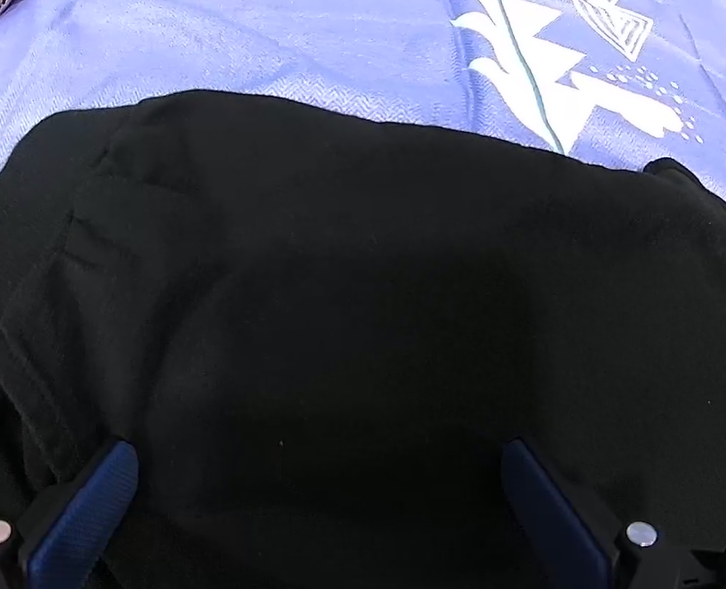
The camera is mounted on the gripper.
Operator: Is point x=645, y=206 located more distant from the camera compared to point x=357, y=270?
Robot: Yes
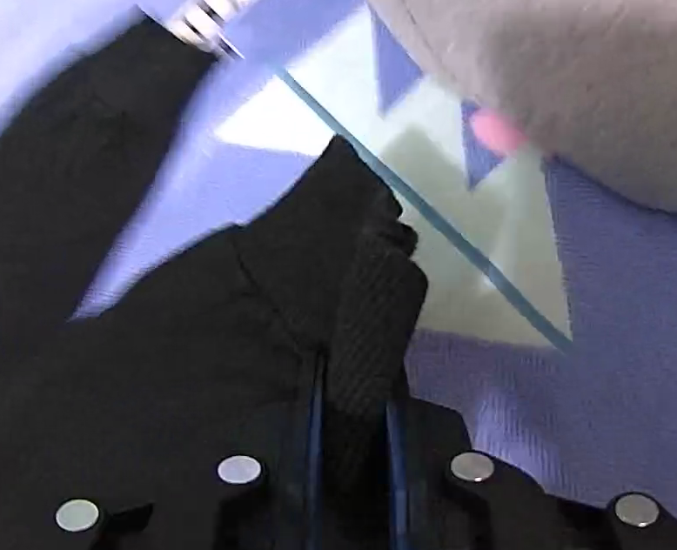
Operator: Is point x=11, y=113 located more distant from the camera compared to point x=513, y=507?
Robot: Yes
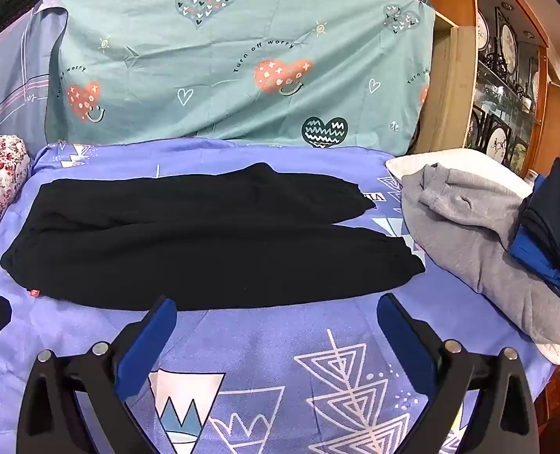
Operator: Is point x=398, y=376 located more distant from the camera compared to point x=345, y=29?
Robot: No
